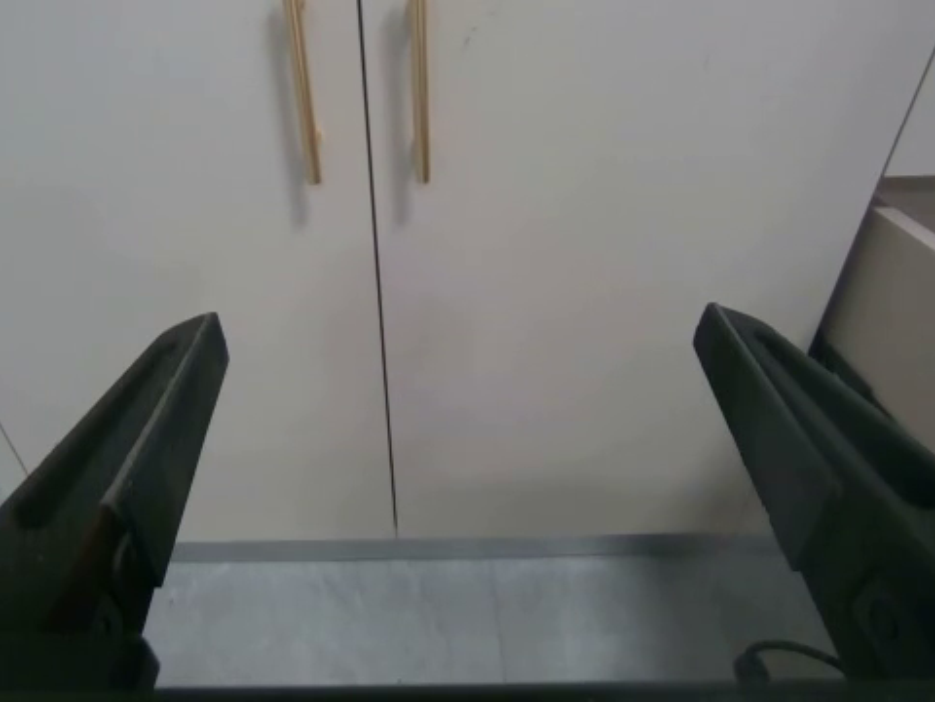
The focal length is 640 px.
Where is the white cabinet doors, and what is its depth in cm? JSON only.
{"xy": [577, 254], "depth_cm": 54.5}
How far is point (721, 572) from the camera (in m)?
0.86
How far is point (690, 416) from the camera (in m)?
0.66
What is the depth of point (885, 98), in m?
0.47
